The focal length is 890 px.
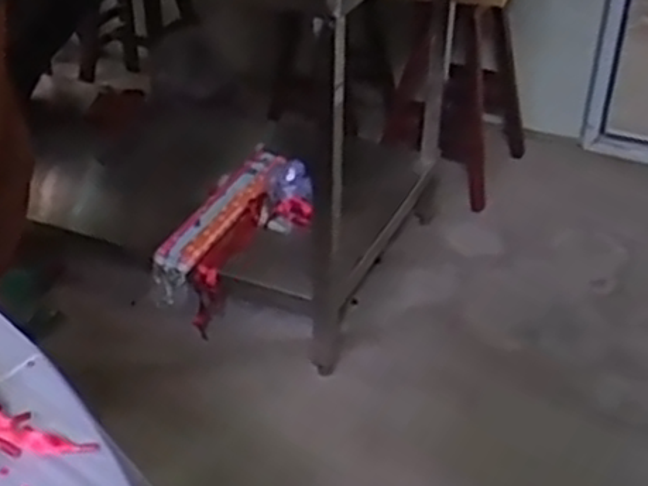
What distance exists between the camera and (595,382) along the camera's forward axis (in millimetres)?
1864

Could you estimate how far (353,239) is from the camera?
6.716 ft

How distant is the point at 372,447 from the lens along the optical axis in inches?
64.38

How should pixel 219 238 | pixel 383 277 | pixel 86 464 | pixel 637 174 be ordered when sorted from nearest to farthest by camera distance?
pixel 86 464, pixel 219 238, pixel 383 277, pixel 637 174

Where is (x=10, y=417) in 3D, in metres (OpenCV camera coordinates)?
(-0.171, 0.095, 0.482)

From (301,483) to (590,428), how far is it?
0.66 meters

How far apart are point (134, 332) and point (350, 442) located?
53.9cm

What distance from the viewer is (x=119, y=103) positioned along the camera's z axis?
7.561 ft

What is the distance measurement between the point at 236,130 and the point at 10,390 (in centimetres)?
174.9

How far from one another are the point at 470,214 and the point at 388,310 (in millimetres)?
465

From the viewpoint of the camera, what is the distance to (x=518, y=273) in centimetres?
219.5

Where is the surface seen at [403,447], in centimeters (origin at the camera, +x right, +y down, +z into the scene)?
(14.4, 37.2, 163.9)

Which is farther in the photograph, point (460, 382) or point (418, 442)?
point (460, 382)

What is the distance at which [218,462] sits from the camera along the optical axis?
4.822 ft

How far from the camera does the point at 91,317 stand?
6.214 ft

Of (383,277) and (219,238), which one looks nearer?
(219,238)

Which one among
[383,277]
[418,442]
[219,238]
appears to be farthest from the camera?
[383,277]

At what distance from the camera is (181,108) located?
212.9 centimetres

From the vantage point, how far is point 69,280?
1900 millimetres

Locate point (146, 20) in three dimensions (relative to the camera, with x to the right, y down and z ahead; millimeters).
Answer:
(-529, -662, 2644)

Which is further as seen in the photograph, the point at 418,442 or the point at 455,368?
the point at 455,368

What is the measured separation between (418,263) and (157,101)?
2.388ft

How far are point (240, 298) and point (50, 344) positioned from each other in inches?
17.54
